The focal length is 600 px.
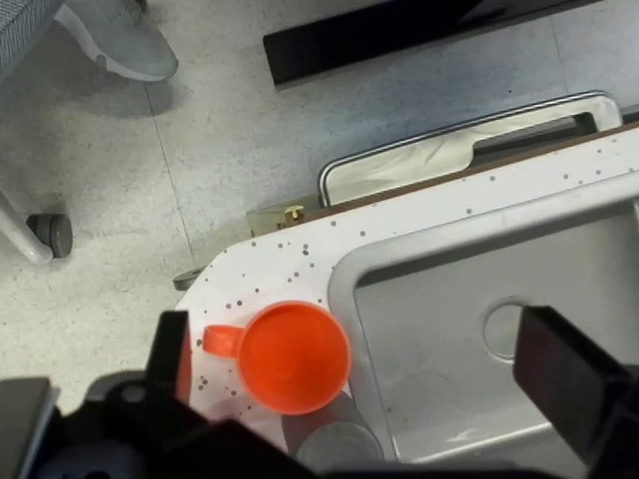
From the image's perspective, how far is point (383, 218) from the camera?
1.138 feet

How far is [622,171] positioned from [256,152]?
0.598 m

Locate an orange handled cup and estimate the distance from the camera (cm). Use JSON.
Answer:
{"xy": [295, 357], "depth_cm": 30.4}

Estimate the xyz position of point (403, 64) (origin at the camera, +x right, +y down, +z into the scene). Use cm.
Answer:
(12.1, -25.6, 91.7)

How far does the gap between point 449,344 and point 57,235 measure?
0.603 m

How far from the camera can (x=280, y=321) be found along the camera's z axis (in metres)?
0.304

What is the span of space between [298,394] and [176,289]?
609 millimetres

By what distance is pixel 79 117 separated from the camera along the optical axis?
859mm

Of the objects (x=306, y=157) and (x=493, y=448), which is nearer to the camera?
(x=493, y=448)

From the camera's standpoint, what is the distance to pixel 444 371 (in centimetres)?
42.3

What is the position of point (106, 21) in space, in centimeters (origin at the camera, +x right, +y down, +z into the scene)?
(-25.0, -25.7, 69.8)

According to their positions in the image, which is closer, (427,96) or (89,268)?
(89,268)

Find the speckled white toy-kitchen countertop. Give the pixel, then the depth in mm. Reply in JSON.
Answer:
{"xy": [265, 272], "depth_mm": 339}

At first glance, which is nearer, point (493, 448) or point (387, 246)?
point (387, 246)

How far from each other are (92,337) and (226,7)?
524 millimetres

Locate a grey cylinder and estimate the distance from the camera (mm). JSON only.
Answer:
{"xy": [339, 443], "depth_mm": 275}

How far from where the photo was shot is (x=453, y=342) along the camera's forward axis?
1.391ft

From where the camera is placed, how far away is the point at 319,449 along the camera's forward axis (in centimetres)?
27.6

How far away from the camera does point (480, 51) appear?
3.064ft

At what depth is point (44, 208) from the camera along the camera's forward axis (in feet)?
2.805
